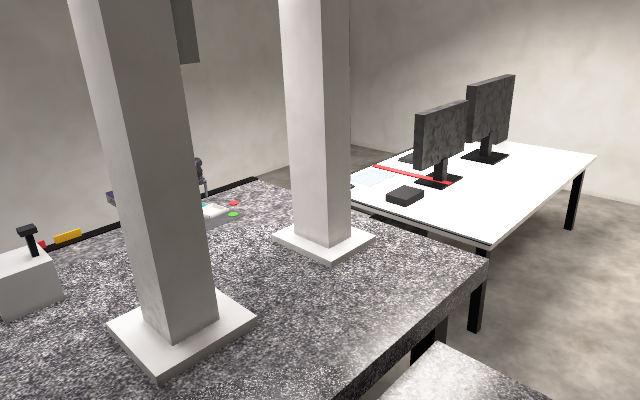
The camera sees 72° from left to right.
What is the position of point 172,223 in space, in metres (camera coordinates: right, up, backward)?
(-0.530, -0.084, -1.574)

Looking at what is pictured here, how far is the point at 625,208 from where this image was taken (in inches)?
184.94

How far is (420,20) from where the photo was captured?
5856 millimetres

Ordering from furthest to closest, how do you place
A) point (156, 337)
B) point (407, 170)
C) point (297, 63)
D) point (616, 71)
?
point (616, 71)
point (407, 170)
point (297, 63)
point (156, 337)

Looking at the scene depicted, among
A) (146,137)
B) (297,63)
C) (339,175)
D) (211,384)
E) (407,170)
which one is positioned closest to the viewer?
(146,137)

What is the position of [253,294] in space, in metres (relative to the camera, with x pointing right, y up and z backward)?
(-0.318, -0.452, -2.094)

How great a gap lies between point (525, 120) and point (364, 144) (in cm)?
258.7

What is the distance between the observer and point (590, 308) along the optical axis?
3.182 m

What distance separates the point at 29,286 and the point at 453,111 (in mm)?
2927

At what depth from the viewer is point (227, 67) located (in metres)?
5.341

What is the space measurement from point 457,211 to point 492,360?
0.973m

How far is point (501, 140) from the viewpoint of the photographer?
445.7 centimetres

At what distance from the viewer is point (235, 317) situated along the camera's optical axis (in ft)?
6.099

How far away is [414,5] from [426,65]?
0.795 metres

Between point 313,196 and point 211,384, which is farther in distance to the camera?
point 313,196

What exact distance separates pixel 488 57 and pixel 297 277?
14.452 feet

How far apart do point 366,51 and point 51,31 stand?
416.8cm

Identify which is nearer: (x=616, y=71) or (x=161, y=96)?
(x=161, y=96)

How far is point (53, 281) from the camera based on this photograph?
81.04 inches

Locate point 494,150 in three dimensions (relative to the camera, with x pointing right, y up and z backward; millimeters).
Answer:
(1692, 480, -4249)

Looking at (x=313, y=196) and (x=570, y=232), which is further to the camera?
(x=570, y=232)

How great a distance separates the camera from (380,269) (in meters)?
2.255

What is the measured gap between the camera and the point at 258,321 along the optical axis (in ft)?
6.256
